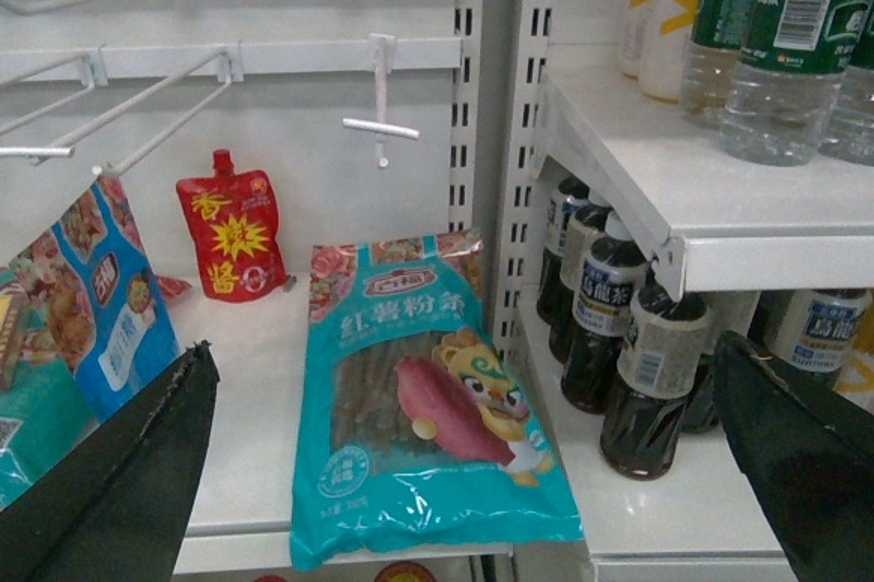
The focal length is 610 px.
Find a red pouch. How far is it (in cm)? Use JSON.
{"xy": [233, 236], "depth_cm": 65.4}
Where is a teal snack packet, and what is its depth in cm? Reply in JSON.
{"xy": [414, 400], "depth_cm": 48.4}
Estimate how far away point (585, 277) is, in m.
0.549
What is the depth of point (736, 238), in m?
0.326
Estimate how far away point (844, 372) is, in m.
0.545
